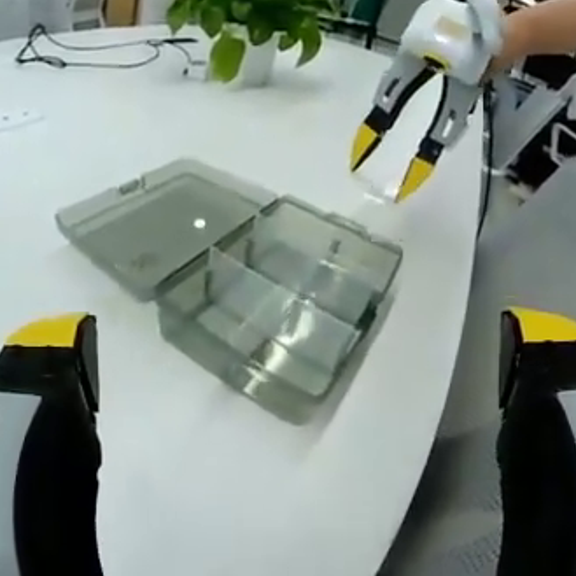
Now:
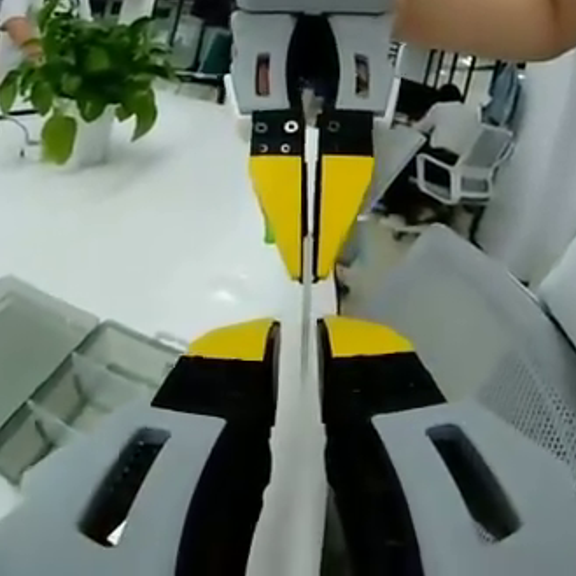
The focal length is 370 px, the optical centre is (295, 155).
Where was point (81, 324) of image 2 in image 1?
[256, 199]
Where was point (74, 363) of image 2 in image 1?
[254, 225]
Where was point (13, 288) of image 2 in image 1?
[190, 168]
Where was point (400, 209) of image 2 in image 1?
[529, 178]
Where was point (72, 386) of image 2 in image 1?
[245, 247]
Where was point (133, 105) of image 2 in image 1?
[300, 33]
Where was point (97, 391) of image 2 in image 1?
[264, 257]
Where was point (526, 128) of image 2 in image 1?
out of view
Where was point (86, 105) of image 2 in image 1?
[255, 31]
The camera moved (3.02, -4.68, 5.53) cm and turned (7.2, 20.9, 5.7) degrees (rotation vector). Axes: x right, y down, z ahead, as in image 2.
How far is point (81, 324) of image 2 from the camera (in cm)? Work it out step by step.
In image 1: (256, 199)
Lens distortion: too large to triangulate
Depth by eye ≈ 23.8 cm
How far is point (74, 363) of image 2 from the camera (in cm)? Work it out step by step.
In image 1: (254, 225)
Lens distortion: too large to triangulate
Depth by eye ≈ 19.1 cm
